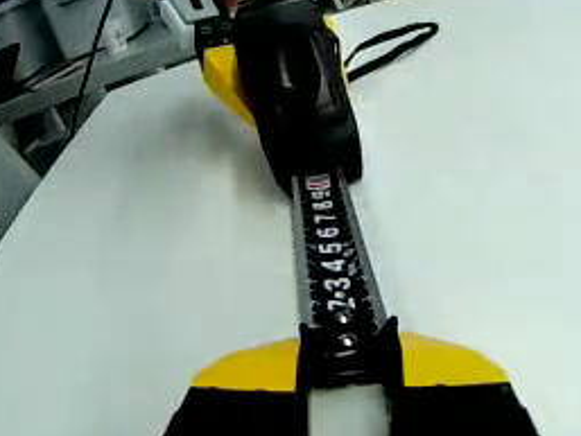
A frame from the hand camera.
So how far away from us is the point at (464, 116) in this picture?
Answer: about 0.236 metres
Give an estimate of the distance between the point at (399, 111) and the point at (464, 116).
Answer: about 0.043 metres
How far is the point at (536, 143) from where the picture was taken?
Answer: about 0.193 metres
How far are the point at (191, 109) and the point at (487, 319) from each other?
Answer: about 0.319 metres
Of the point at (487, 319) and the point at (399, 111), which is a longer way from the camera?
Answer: the point at (399, 111)
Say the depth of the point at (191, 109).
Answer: about 0.390 metres
